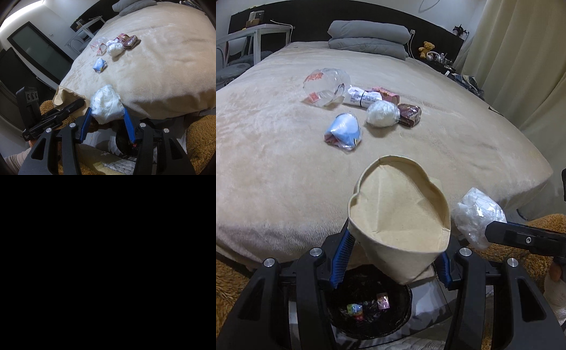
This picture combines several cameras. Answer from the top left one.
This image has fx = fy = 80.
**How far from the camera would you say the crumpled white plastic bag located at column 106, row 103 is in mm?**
111 mm.

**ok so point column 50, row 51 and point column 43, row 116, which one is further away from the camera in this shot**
Point column 50, row 51.

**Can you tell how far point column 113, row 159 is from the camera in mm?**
332 mm.

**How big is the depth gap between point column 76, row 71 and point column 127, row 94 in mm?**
265 mm.

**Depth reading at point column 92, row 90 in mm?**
268 mm.

